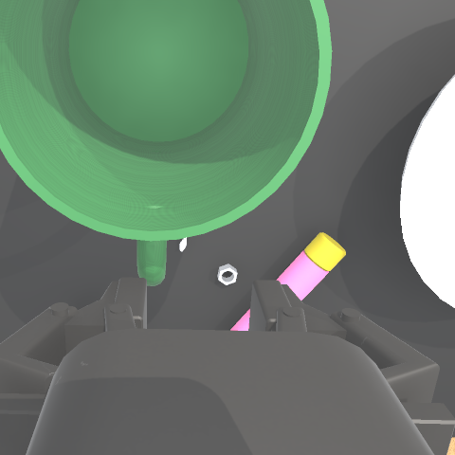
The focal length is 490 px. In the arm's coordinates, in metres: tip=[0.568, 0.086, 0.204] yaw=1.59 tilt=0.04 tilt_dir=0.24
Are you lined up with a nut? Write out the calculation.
Nut: at (228, 279)
Where the gripper would land: (184, 193)
Error right in the image ≈ 0.025 m
Error up in the image ≈ -0.049 m
Image right, in the arm's axes = (cos(yaw), sin(yaw)) = (cos(1.59), sin(1.59)) = (-0.019, 1.000)
Image up, in the arm's axes = (-sin(yaw), cos(yaw)) = (-1.000, -0.019)
Move = error right × image right + error up × image up = 0.025 × (-0.019, 1.000) + (-0.049) × (-1.000, -0.019) = (0.049, 0.026) m
Target = tip + move = (0.568, 0.086) + (0.049, 0.026) = (0.617, 0.112) m
Length of the move = √(0.049² + 0.026²) = 0.055 m
Lined up (within 0.02 m)? 0.055 ≥ 0.02, so no
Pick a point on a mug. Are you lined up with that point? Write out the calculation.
Mug: at (153, 107)
Where the gripper would land: (184, 193)
Error right in the image ≈ -0.017 m
Error up in the image ≈ 0.044 m
Image right, in the arm's axes = (cos(yaw), sin(yaw)) = (cos(1.59), sin(1.59)) = (-0.019, 1.000)
Image up, in the arm's axes = (-sin(yaw), cos(yaw)) = (-1.000, -0.019)
Move = error right × image right + error up × image up = -0.017 × (-0.019, 1.000) + 0.044 × (-1.000, -0.019) = (-0.044, -0.018) m
Target = tip + move = (0.568, 0.086) + (-0.044, -0.018) = (0.524, 0.068) m
Length of the move = √((-0.044)² + (-0.018)²) = 0.048 m
Lined up (within 0.02 m)? 0.048 ≥ 0.02, so no
